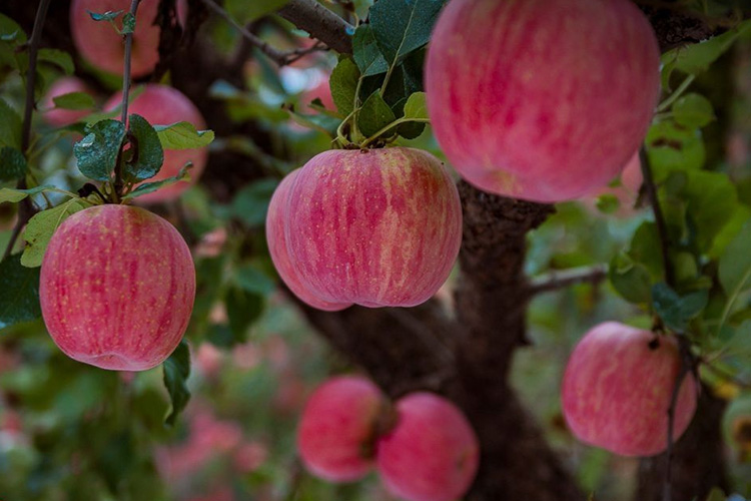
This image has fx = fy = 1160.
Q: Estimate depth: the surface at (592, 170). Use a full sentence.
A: From where the picture was taken, the surface at (592, 170) is about 43.4 centimetres away.
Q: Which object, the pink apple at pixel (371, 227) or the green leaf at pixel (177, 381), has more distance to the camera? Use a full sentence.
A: Between the pink apple at pixel (371, 227) and the green leaf at pixel (177, 381), the one lying at greater depth is the green leaf.
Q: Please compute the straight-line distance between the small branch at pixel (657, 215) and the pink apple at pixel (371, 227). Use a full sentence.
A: The estimated distance from the pink apple at pixel (371, 227) to the small branch at pixel (657, 215) is 20.8 centimetres.
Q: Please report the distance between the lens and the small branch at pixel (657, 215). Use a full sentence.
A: Looking through the camera, the small branch at pixel (657, 215) is about 63.3 centimetres away.
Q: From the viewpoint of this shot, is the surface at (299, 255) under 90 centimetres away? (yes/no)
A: yes
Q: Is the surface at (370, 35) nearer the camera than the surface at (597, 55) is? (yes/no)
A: no
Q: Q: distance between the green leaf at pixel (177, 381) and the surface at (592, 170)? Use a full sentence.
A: The Euclidean distance from the green leaf at pixel (177, 381) to the surface at (592, 170) measures 25.9 centimetres.
